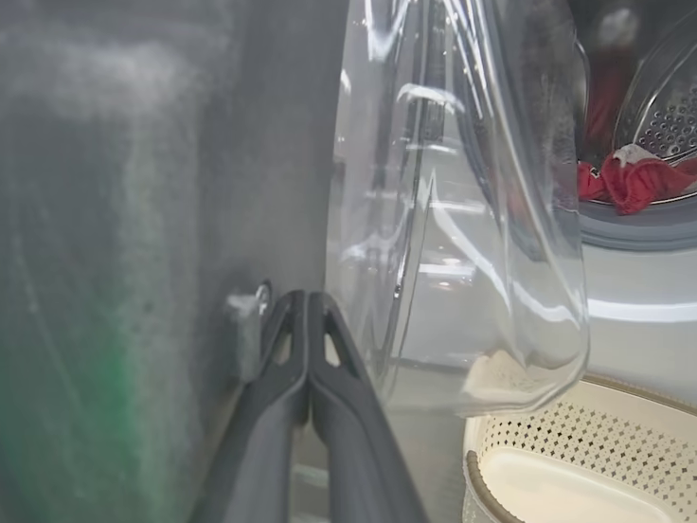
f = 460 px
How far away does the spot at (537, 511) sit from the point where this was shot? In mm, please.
572 mm
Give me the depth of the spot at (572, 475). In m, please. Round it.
0.62 m
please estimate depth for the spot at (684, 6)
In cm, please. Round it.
60 cm
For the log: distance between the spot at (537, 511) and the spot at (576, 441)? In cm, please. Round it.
10 cm
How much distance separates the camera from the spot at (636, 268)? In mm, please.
513 mm
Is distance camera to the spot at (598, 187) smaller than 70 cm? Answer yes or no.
Yes
